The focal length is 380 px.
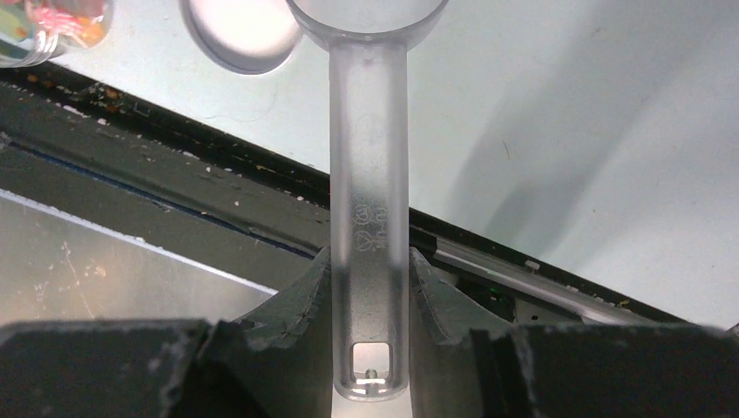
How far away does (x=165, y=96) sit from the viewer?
29.9 cm

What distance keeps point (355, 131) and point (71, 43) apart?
27.8cm

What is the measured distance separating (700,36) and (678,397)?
30.1 cm

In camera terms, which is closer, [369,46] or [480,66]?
[369,46]

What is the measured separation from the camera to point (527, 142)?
0.931ft

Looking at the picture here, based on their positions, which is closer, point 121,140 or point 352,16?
point 352,16

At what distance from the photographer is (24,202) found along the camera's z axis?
1.219 feet

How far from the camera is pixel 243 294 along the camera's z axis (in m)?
0.403

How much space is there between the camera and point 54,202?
0.366m

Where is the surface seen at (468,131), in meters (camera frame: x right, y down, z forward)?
(0.073, -0.060, 0.285)

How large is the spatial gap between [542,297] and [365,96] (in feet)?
1.042

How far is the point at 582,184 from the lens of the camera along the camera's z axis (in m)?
0.296

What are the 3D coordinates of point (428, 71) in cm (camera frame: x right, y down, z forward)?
(3.9, -9.8, 26.6)

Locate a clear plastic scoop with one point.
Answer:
(369, 157)

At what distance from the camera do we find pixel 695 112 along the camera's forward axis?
0.258m

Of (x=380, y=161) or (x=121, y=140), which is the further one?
(x=121, y=140)

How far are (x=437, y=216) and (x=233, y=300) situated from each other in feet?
0.798

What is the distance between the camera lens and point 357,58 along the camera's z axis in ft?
0.373
